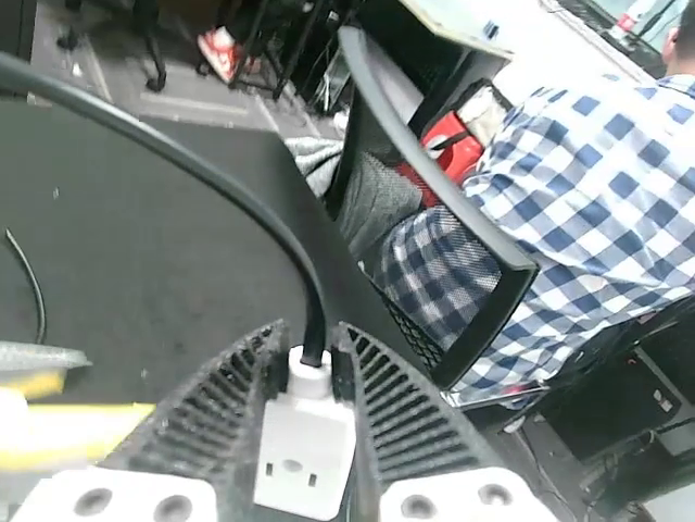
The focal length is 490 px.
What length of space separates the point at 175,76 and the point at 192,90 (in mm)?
90

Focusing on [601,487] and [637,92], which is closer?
[637,92]

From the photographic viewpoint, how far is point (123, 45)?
191.7 centimetres

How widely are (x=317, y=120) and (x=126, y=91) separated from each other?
2.700ft

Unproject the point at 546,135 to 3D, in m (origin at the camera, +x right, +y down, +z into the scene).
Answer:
(0.273, -0.159, 0.660)

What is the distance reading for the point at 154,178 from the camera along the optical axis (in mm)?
594

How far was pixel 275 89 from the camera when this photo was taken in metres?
2.227

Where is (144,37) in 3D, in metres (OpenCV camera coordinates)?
(-0.759, -0.836, 1.913)

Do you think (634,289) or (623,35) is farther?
(623,35)

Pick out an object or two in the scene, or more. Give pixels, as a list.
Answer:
- white socket (303, 442)

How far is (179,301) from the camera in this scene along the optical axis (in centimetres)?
49.2

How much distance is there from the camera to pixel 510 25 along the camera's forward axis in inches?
78.76

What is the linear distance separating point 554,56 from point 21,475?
2.129 meters

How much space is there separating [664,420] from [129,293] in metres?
1.466

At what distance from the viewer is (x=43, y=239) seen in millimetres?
473

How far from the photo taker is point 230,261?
1.831ft

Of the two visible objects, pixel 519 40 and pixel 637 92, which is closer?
pixel 637 92

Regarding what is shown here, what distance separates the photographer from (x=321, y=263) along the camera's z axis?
62.5 centimetres
